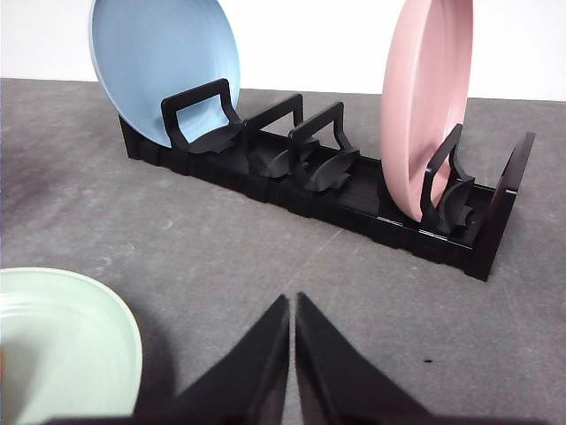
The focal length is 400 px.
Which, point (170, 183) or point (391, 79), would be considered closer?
point (391, 79)

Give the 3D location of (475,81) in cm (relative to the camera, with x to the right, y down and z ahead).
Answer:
(30.2, -21.3, 65.8)

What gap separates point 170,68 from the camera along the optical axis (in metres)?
0.47

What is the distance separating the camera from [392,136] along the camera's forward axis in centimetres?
26.4

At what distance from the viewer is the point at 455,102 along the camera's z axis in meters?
0.40

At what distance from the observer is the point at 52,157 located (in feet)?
1.57

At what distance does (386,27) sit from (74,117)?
494 millimetres

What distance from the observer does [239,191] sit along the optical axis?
41.1 cm

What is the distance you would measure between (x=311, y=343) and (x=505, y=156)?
0.48 metres

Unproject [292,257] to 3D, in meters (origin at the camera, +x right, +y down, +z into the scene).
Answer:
(0.001, 0.038, 0.327)

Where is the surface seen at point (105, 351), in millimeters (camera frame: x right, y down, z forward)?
(-110, 83, 239)

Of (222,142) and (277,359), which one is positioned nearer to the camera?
(277,359)

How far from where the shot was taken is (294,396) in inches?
8.93

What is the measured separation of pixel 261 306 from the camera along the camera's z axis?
11.10 inches

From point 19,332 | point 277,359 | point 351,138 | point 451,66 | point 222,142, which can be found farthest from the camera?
point 351,138

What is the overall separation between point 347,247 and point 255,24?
47.5cm

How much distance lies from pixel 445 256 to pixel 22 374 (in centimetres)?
29.5

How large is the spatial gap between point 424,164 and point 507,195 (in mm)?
123

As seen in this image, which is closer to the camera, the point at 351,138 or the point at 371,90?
the point at 351,138

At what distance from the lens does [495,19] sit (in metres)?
0.60

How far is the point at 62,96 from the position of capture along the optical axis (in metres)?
0.67

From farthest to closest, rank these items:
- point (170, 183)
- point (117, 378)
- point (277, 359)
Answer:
point (170, 183) > point (117, 378) > point (277, 359)

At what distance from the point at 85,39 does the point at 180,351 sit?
669mm
